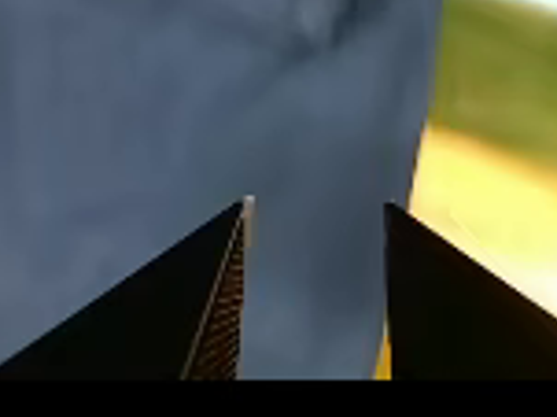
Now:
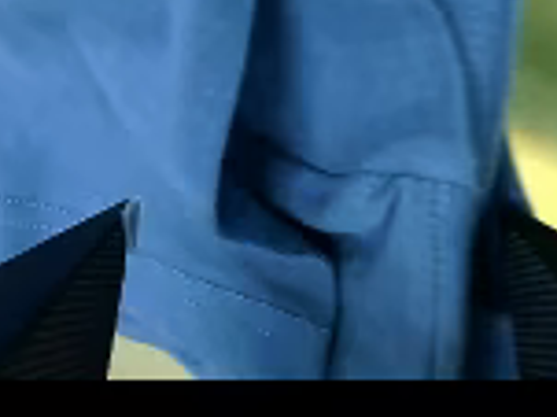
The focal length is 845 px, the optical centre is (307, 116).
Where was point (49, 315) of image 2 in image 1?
on the gripper
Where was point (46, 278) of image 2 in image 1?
on the gripper
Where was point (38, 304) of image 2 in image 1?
on the gripper
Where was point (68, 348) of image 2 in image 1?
on the gripper
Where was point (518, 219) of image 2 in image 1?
on the gripper
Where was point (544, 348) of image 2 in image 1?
on the gripper
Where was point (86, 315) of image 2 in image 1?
on the gripper
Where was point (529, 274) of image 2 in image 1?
on the gripper
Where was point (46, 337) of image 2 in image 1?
on the gripper
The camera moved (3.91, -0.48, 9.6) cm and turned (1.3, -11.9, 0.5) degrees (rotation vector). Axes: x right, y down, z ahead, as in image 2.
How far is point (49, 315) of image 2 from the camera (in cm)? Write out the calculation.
In image 1: it moves with the camera, so can't triangulate
Depth ~ 14.6 cm
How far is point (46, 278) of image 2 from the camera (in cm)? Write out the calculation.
In image 1: it moves with the camera, so can't triangulate
Depth ~ 15.1 cm
